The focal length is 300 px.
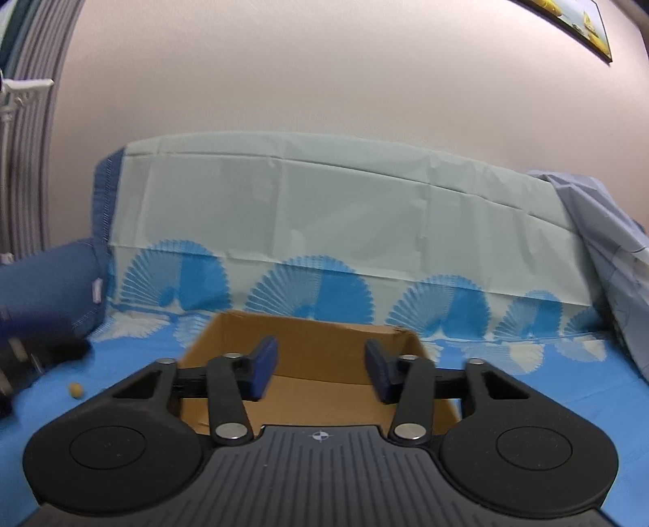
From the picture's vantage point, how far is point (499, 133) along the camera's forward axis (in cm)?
74.2

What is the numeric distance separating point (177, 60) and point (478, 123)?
91.1cm

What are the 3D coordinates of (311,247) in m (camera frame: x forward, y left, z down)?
(0.620, 0.020, -0.051)

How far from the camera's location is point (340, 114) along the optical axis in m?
0.727

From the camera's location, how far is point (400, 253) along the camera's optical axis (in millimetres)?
636

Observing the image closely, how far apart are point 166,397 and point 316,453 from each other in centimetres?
4.2

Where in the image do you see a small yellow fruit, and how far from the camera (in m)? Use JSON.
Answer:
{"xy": [76, 390], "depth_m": 0.323}

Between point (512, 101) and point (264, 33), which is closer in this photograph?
point (264, 33)

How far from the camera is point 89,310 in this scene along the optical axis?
51.9cm

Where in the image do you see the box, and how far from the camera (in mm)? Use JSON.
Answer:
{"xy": [308, 337], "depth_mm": 424}

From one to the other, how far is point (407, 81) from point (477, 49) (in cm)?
31.3

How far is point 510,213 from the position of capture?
64.3 centimetres

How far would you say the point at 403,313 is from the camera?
2.119ft

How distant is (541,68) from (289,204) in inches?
41.47

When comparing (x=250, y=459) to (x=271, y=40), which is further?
(x=271, y=40)

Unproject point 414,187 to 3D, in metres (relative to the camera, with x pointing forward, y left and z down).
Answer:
(0.628, -0.205, -0.187)

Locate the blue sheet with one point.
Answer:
(581,388)

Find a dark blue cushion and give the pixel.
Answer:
(53,284)

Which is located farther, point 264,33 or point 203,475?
point 264,33

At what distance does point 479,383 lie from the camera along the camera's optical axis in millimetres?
74

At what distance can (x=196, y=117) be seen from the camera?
71.0cm
